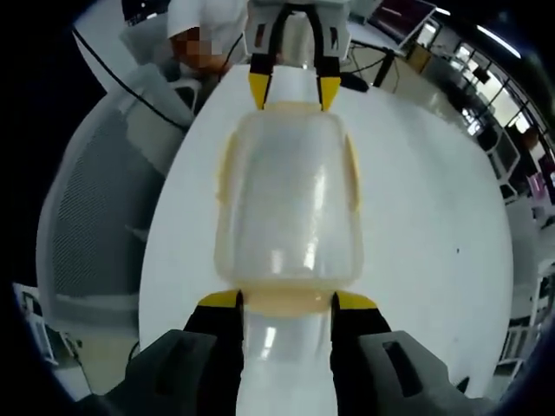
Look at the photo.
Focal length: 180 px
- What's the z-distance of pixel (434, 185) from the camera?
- Approx. 30.4 cm
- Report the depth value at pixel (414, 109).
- Approx. 41.9 cm
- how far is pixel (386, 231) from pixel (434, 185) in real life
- Approx. 20.0 cm
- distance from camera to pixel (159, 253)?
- Approx. 21.8 cm
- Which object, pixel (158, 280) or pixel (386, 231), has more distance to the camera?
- Pixel (386, 231)
